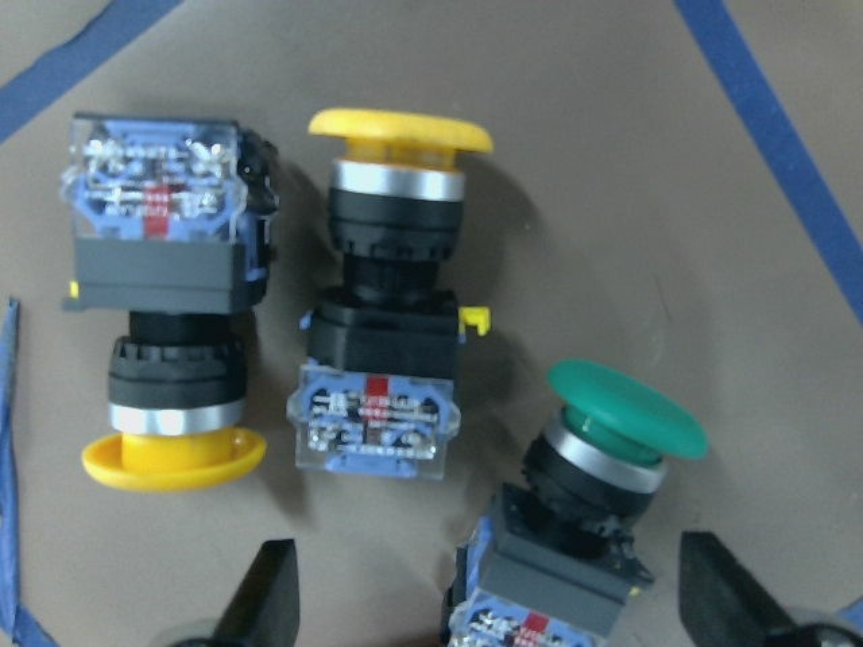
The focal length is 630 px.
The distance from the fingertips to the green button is 5.6cm.
